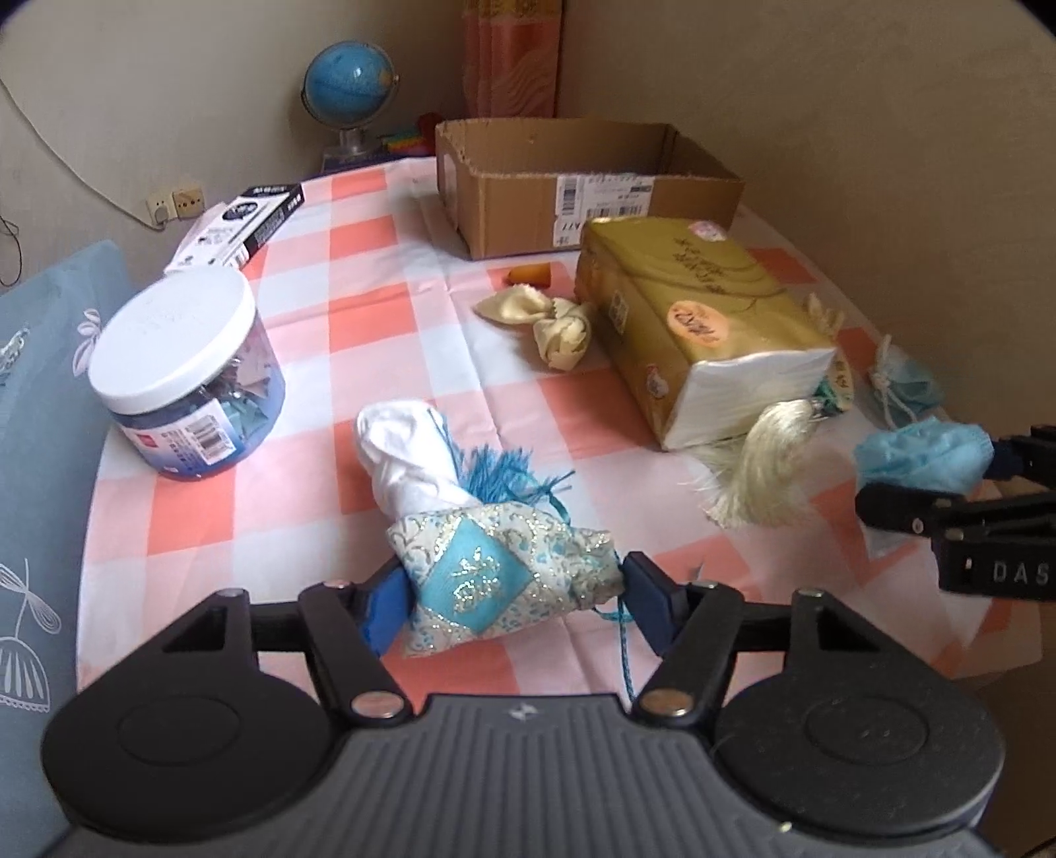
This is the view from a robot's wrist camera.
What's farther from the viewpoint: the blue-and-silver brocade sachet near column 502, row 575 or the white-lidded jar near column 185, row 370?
The white-lidded jar.
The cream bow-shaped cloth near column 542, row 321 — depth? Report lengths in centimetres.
Roughly 26.5 centimetres.
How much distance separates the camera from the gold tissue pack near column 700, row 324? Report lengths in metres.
Roughly 0.208 metres.
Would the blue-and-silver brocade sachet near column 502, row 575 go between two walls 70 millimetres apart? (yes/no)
Yes.
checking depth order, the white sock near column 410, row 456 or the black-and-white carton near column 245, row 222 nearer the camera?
The white sock.
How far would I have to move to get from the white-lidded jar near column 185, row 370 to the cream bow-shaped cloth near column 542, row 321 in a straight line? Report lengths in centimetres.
Roughly 18.4 centimetres.
